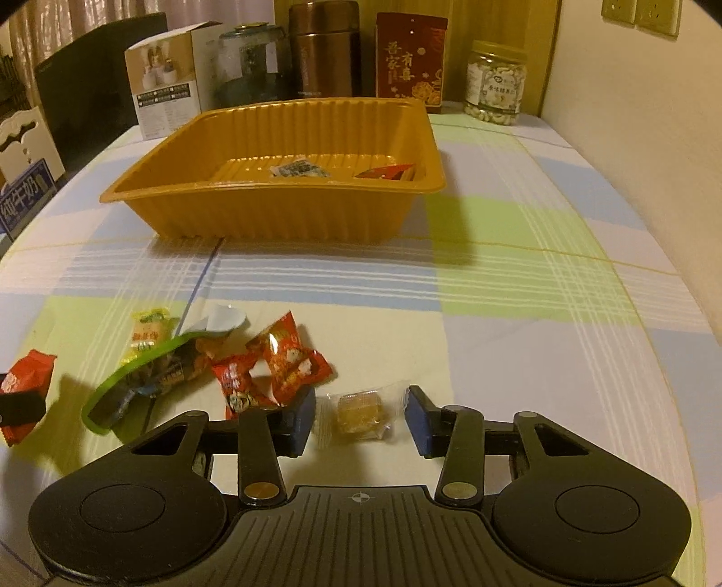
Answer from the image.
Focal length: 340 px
Input: At what distance from the camera does the spot at column 385, row 44 appear?
Output: 0.380 m.
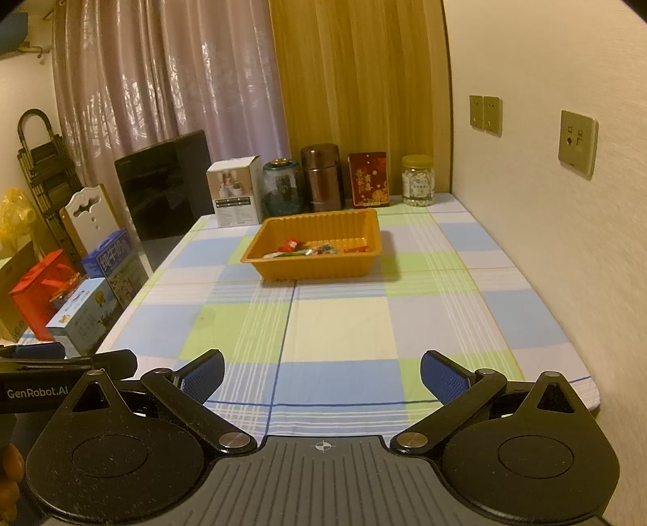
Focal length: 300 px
Input: At what distance from the camera does the spot at column 455, row 355 appear?
Output: 0.390 m.
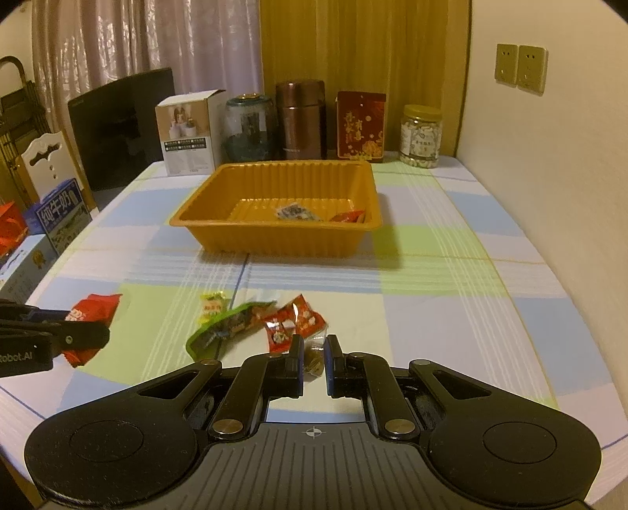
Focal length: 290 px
Input: At what distance from the camera does the spot at column 98, row 305 appear?
Output: 0.168 m.
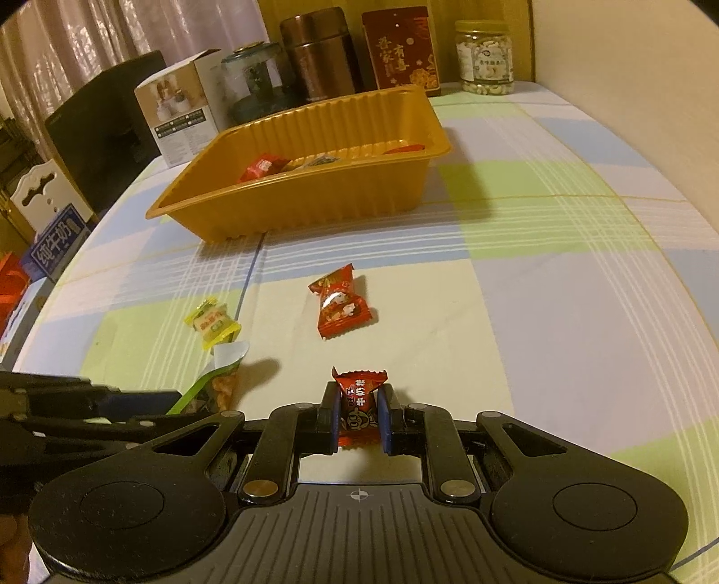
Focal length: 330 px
Input: At what distance from the camera does the spot at column 647, row 275 appear?
Output: 0.182 m.
